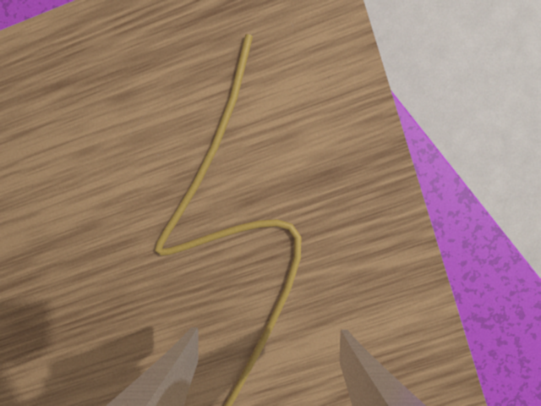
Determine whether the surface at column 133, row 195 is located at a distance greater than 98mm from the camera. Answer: Yes.
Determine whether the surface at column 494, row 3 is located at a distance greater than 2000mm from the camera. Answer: No.
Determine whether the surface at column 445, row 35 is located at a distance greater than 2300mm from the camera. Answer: No.
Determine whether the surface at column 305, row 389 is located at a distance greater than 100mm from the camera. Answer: Yes.
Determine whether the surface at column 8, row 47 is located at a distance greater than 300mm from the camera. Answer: No.
